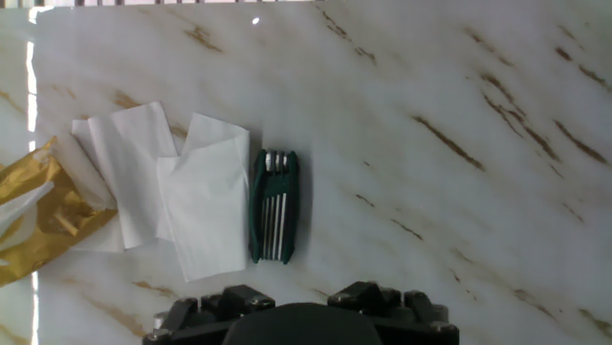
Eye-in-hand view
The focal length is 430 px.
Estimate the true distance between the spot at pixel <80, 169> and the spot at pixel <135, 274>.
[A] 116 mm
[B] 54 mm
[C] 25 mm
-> A
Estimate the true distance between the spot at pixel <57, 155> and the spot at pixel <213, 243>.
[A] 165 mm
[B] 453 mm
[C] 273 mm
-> A
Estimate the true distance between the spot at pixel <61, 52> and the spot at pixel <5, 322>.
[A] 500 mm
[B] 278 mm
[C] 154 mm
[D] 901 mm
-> B
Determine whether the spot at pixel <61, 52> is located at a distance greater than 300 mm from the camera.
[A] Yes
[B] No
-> A
